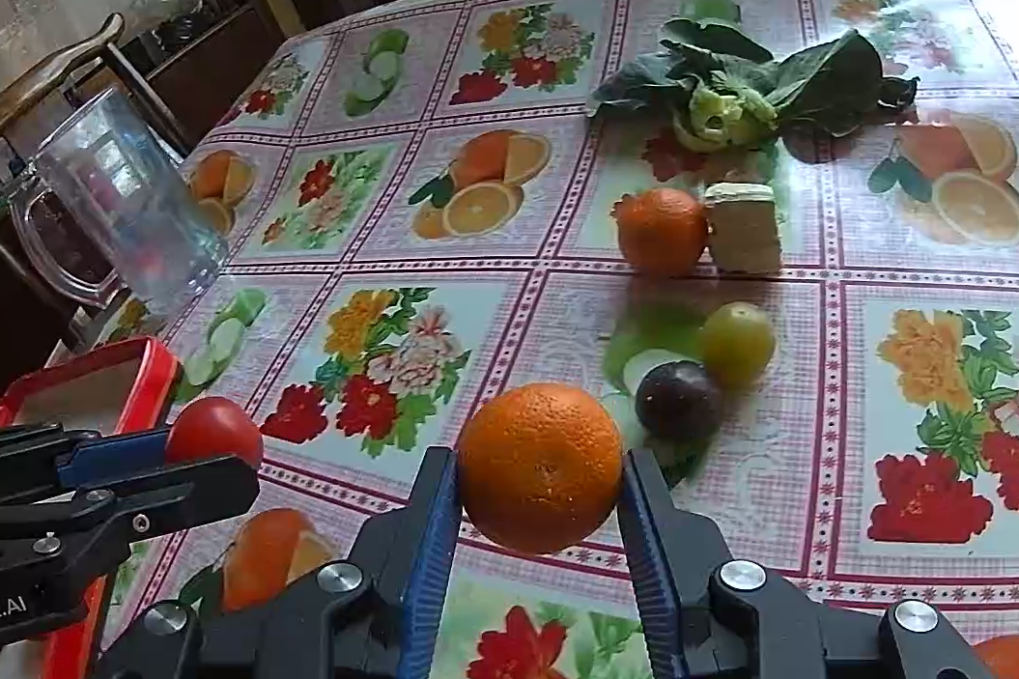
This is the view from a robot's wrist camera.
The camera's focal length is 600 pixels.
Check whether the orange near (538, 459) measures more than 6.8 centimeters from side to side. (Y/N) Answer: N.
